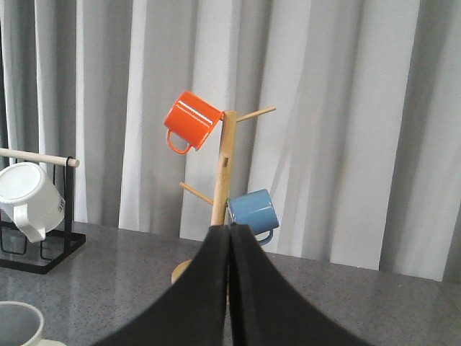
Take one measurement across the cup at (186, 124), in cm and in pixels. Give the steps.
Actual size ≈ 6.7 cm
Edges: (169, 113), (206, 136)
Size in the image = sqrt((206 - 169)^2 + (136 - 113)^2) = 44 px
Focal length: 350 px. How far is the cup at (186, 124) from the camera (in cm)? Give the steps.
Distance from the camera = focal length * actual size / size in the image = 350 * 6.7 / 44 = 53.3 cm
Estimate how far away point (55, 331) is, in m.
0.456
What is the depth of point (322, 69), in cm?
64.3
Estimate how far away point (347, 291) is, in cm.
62.3
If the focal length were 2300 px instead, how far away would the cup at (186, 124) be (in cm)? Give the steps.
Distance from the camera = focal length * actual size / size in the image = 2300 * 6.7 / 44 = 350.2 cm
